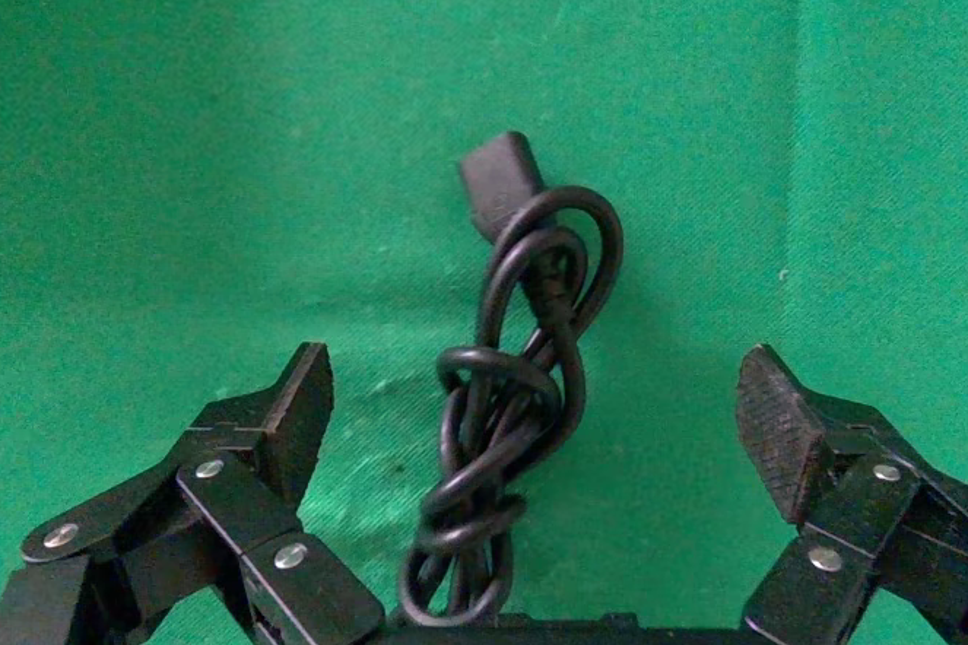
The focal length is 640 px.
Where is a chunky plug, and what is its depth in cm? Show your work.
Pixel: (501, 180)
Edge pixels: (468, 201), (538, 171)
Span in pixels = √((538 − 468)² + (201 − 171)²) = 76 px
Actual span ≈ 2.3 cm
Depth = focal length × actual span / span in pixels = 640 × 2.3 / 76 = 19.4 cm
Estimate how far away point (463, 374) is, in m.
0.210
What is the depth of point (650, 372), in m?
0.217
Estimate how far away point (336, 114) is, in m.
0.205
